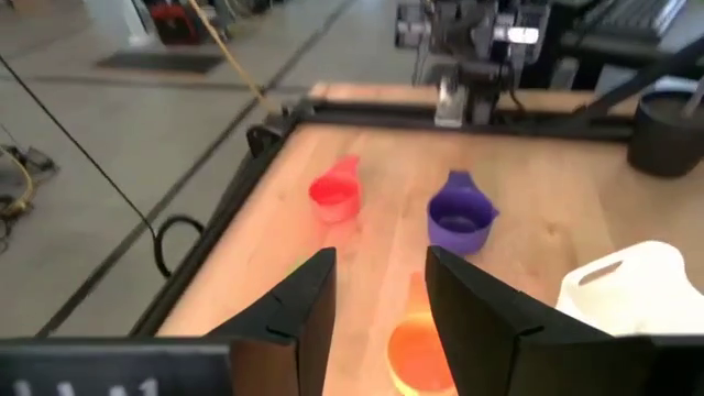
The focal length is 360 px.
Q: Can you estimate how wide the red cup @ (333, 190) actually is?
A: 0.08 meters
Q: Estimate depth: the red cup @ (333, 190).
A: 0.55 meters
